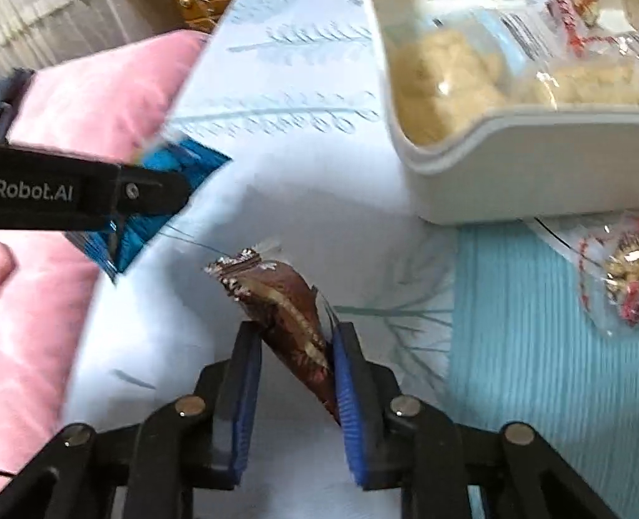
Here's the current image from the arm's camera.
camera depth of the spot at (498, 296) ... 0.169 m
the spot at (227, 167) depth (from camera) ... 0.231 m
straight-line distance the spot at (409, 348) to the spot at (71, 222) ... 0.144 m
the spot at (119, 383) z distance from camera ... 0.184 m
